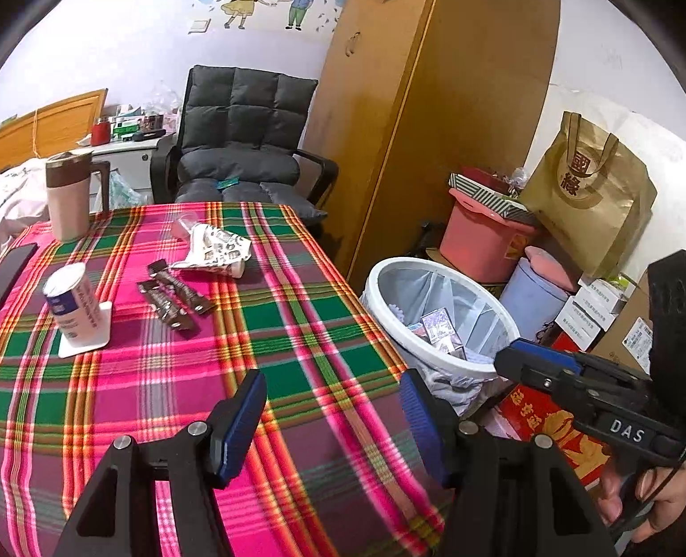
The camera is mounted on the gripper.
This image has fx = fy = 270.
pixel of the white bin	(445, 369)
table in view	Yes.
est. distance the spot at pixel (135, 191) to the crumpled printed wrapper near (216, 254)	72.3 centimeters.
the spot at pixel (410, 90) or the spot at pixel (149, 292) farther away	The spot at pixel (410, 90).
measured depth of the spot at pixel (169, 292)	23.7 centimeters.
